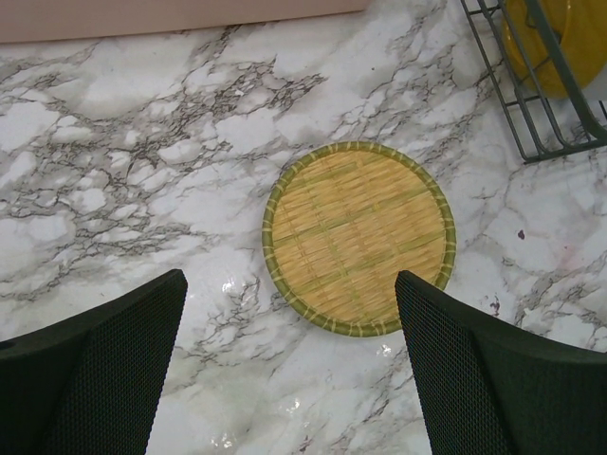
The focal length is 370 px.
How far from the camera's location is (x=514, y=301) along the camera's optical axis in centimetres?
36.3

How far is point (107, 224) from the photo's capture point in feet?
1.100

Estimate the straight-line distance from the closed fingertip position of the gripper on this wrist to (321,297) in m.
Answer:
0.185

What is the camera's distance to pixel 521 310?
0.362 metres

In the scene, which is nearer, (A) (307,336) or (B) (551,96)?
(A) (307,336)

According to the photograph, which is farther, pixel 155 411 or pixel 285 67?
pixel 285 67

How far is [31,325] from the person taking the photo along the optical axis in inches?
12.37

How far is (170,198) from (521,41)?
37.4cm

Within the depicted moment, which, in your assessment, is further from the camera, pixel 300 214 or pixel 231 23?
pixel 231 23

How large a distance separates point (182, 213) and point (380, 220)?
0.186 metres

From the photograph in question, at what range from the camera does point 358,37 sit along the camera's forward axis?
0.395 metres

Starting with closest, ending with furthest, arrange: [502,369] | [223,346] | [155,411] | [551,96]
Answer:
[502,369], [155,411], [223,346], [551,96]

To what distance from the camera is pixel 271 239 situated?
0.326 meters

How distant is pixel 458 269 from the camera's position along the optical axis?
0.363 meters

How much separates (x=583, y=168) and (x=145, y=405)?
467mm

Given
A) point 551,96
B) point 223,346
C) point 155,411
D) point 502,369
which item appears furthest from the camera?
point 551,96

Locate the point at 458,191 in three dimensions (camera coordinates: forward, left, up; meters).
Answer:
(0.377, -0.155, 0.042)

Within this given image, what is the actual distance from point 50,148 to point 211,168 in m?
0.149

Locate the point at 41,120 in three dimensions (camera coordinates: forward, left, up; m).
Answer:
(0.345, 0.249, 0.104)

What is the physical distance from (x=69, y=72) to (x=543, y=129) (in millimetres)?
491

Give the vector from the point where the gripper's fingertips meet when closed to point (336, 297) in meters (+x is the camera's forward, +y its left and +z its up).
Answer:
(0.183, -0.033, -0.039)

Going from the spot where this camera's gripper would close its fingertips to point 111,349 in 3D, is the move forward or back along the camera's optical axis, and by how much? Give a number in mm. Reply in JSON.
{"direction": "back", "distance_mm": 55}

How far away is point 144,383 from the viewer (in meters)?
0.112

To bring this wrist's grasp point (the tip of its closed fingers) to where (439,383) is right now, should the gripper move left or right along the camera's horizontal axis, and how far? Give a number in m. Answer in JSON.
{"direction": "right", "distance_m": 0.043}

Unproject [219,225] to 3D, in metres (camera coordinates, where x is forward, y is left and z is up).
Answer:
(0.346, 0.080, 0.006)

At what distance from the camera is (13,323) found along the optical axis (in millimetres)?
313

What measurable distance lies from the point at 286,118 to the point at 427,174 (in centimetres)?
14.7
